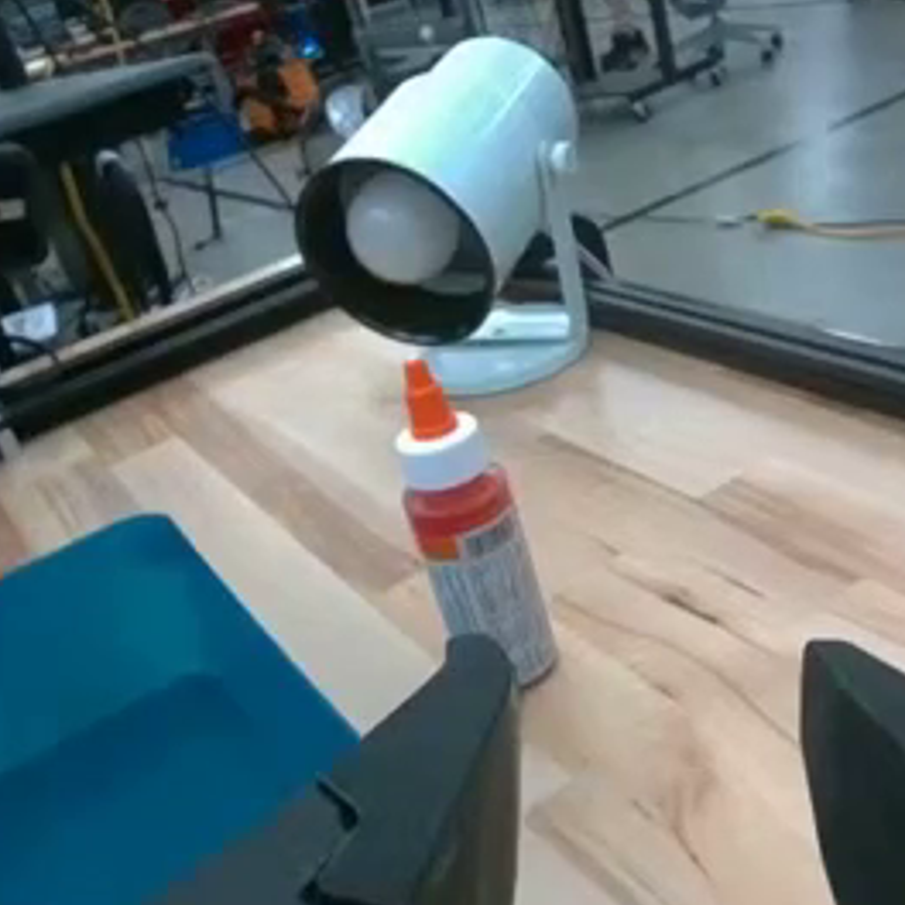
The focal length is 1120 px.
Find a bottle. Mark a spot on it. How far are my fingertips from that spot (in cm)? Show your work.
Where the fingertips would meet: pixel (663, 680), depth ≈ 10.9 cm
Bottle: pixel (464, 515), depth ≈ 35.3 cm
Forward = object depth − fingertip depth = 35.3 − 10.9 = 24.4 cm
Right of the fingertips ≈ -3.9 cm
Down from the fingertips ≈ -1.1 cm
Straight-line distance = √(forward² + right² + down²) = √(24.4² + (-3.9)² + (-1.1)²) = 24.7 cm
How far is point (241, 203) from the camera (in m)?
4.014
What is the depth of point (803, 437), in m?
0.499
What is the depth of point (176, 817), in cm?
37.3
